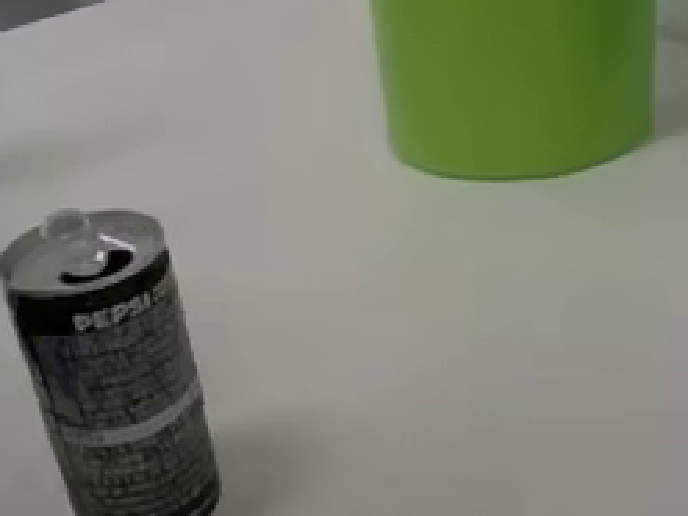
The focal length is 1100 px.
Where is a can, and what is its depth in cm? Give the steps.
Position in the image: (101, 325)
Edge pixels: (41, 397), (190, 355)
Span in the image = √((190 − 41)² + (397 − 355)²) = 155 px
Physical span ≈ 4.8 cm
Distance from the camera = focal length × physical span ÷ span in the image = 1100 × 4.8 ÷ 155 = 34.1 cm
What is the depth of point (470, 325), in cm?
45.5
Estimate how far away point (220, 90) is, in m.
0.762
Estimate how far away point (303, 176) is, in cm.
61.3
